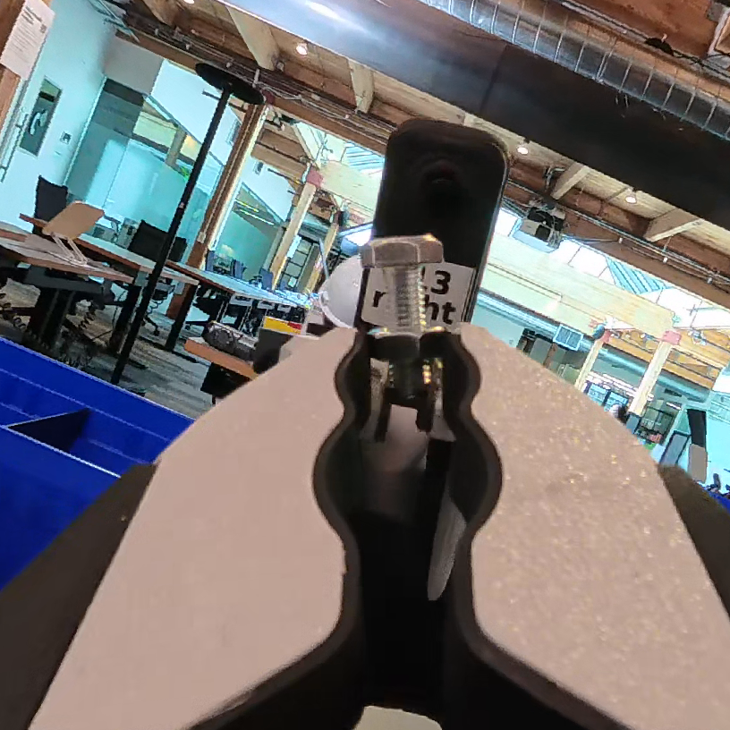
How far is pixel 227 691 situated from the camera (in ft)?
0.21

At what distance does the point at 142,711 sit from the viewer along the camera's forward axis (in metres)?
0.06

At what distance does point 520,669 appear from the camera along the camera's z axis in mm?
66

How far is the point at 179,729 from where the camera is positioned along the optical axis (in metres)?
0.06

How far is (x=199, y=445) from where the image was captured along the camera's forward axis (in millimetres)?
98

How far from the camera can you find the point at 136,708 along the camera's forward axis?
0.212ft

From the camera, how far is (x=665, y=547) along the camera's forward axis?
0.08 m

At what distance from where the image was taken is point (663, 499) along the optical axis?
3.34 inches
